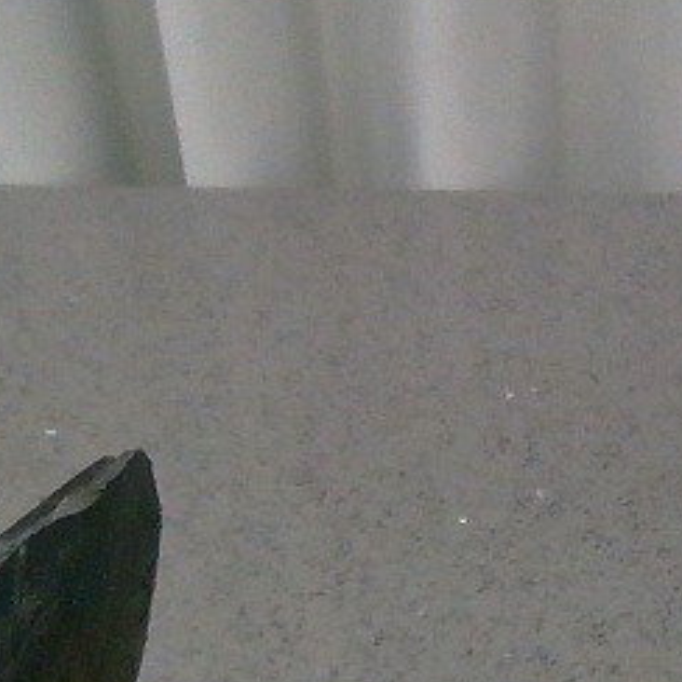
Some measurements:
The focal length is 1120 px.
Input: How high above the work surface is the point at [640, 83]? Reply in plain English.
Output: Its height is 0.065m.
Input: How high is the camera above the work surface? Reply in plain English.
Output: It's 0.297m up.
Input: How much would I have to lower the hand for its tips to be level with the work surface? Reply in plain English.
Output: The tips are 0.228m up.
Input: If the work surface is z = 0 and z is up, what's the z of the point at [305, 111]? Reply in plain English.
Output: It's 0.042m up.
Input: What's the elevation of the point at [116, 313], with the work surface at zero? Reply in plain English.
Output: Its height is 0.000m.
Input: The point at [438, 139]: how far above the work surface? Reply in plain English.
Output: Its height is 0.036m.
